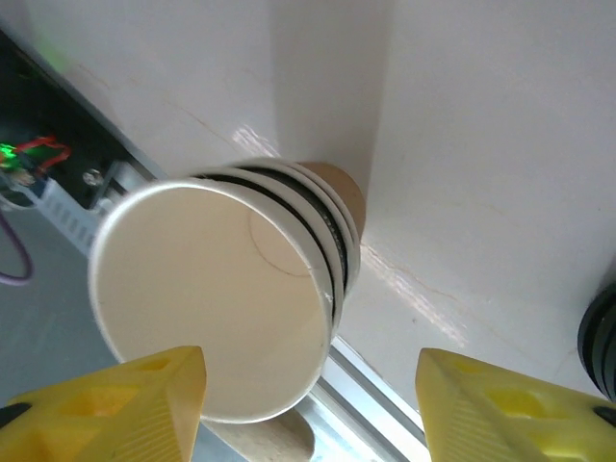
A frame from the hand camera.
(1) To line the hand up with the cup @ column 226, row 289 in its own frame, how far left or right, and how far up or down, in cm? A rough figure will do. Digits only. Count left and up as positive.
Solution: [4, -4]
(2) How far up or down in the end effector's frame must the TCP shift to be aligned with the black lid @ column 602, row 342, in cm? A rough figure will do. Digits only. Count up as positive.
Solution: -7
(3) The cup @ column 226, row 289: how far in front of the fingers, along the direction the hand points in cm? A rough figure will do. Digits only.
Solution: 9
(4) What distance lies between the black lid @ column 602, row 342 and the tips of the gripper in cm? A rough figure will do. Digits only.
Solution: 18
